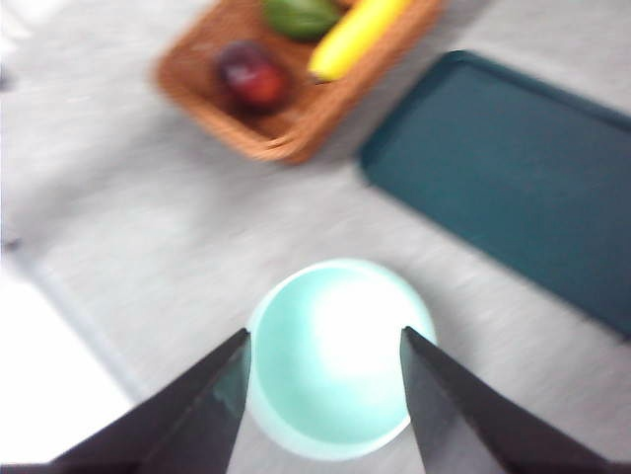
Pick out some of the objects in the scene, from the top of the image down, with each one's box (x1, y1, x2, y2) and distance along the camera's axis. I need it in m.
1. brown wicker basket: [156, 0, 443, 163]; 0.348 m
2. yellow banana: [308, 0, 411, 81]; 0.396 m
3. dark red apple: [216, 40, 290, 112]; 0.395 m
4. dark green tray: [361, 51, 631, 335]; 0.349 m
5. mint green bowl: [247, 260, 436, 460]; 0.326 m

